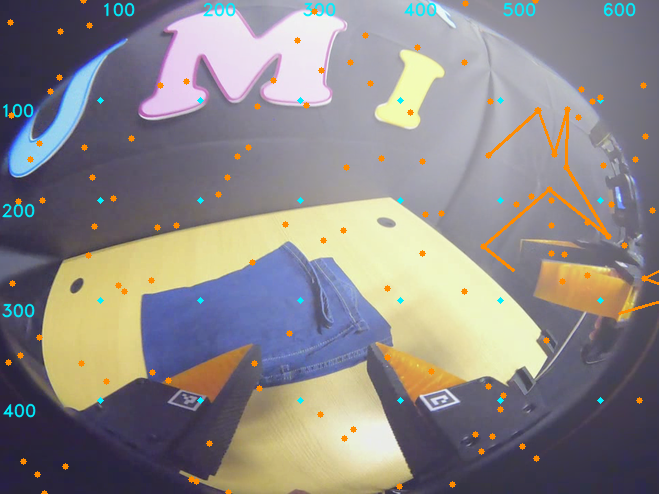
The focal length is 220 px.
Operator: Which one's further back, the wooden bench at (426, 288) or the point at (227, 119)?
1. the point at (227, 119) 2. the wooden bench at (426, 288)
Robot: 2.
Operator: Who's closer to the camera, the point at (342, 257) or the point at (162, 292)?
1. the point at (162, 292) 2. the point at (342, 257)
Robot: 1.
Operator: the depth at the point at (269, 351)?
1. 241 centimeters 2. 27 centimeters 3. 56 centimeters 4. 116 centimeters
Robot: 2.
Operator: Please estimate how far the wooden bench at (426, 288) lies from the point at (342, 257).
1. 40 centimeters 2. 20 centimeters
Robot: 2.
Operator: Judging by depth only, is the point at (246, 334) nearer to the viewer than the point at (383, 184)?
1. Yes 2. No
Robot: 1.
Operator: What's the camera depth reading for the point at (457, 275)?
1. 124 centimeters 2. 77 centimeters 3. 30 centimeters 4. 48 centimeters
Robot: 4.
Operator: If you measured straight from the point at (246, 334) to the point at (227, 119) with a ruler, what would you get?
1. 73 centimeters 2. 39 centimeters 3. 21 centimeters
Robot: 2.
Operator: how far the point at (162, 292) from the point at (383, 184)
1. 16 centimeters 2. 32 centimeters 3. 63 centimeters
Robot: 3.
